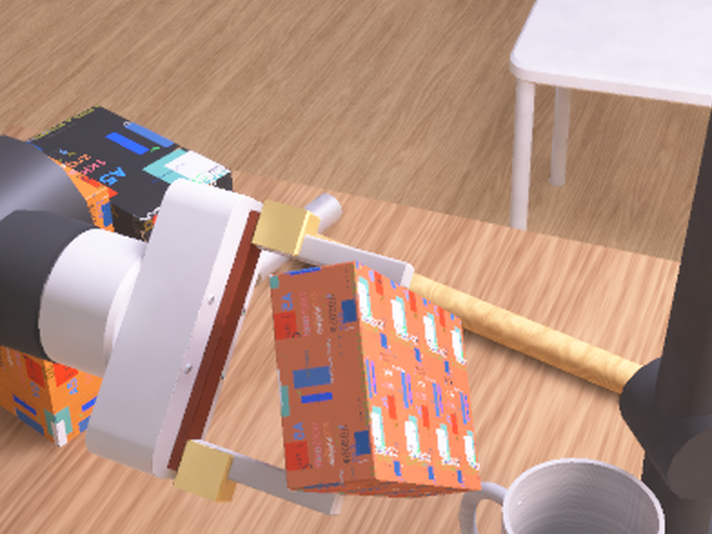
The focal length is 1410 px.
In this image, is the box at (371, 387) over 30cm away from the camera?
yes
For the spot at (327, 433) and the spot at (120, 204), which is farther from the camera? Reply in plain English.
Depth comparison of the spot at (327, 433) and the spot at (120, 204): the farther is the spot at (120, 204).
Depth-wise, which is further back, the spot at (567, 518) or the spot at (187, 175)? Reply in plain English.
Seen from the camera, of the spot at (567, 518) and the spot at (187, 175) the further one is the spot at (187, 175).
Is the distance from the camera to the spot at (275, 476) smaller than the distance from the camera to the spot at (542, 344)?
yes
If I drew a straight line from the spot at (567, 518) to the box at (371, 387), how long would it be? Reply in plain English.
From the spot at (567, 518) to the box at (371, 387) it is 33.1cm.
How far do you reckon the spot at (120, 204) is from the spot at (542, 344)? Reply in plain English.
distance from the spot at (120, 204) to the spot at (542, 344) is roughly 35.2cm
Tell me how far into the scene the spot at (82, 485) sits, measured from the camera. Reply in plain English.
The spot at (82, 485) has a depth from the camera of 96.6cm.
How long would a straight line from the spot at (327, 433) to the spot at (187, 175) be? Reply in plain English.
Measured in 3D, the distance from the spot at (327, 433) to the spot at (187, 175) is 62.3cm.
